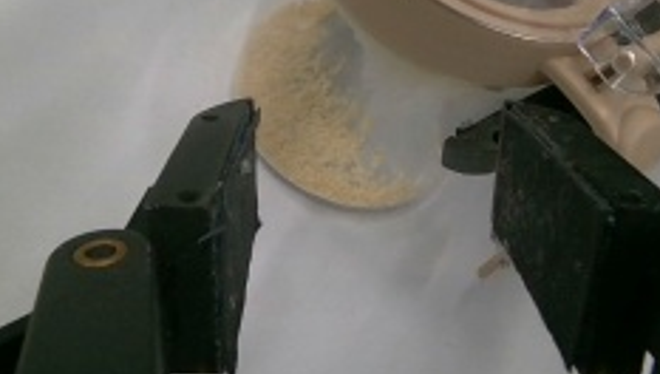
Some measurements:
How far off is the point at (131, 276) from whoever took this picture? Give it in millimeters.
about 70 mm
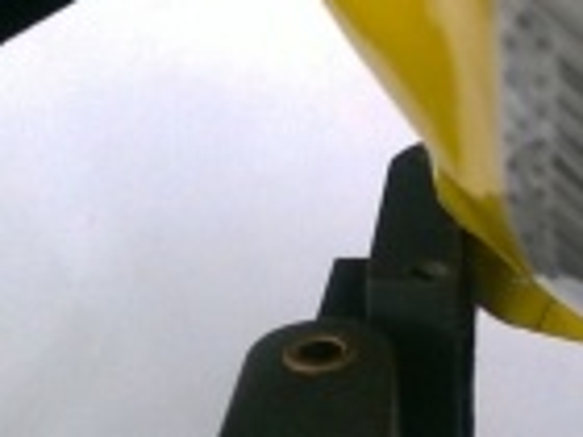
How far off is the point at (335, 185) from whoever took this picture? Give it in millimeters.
about 285 mm
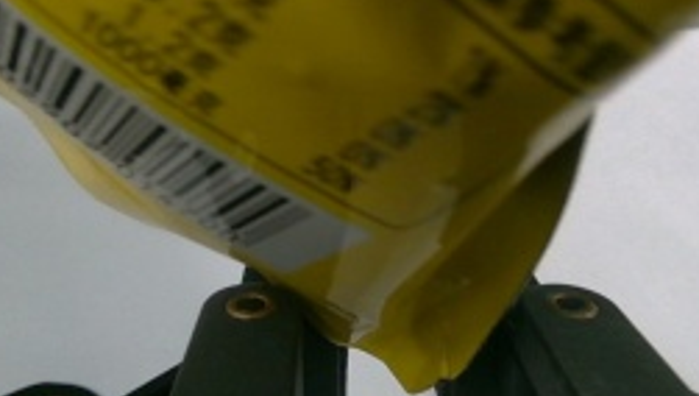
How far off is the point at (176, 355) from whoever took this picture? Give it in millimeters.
about 152 mm
